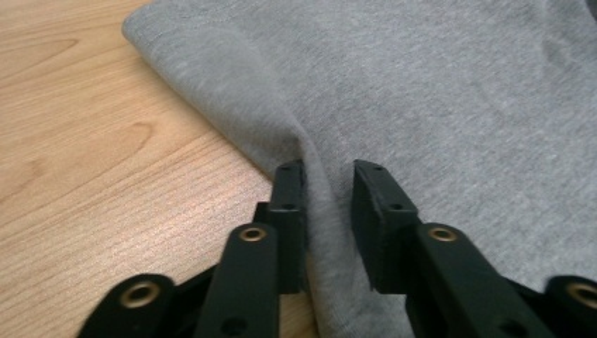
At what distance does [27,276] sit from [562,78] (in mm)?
222

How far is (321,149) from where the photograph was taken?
0.103m

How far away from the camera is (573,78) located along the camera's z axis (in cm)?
13.4

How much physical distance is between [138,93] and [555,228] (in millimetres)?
163

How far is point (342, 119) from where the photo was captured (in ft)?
0.367

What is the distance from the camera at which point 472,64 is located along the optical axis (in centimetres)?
13.7

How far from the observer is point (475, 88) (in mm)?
128

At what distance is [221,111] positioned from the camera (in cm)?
10.5

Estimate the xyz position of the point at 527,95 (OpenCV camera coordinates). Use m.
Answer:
(0.096, -0.031, 0.128)

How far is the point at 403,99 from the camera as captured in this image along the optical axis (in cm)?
12.0

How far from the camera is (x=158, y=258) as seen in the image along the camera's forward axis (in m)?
0.103

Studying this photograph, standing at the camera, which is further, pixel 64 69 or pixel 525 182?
pixel 64 69

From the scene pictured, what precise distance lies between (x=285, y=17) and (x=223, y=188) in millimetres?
87

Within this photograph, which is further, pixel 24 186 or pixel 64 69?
pixel 64 69

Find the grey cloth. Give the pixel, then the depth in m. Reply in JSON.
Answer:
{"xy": [211, 78], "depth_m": 0.114}

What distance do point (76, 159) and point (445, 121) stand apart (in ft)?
0.467

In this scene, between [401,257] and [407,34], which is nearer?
[401,257]

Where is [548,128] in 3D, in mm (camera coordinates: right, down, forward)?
(96, -16, 116)
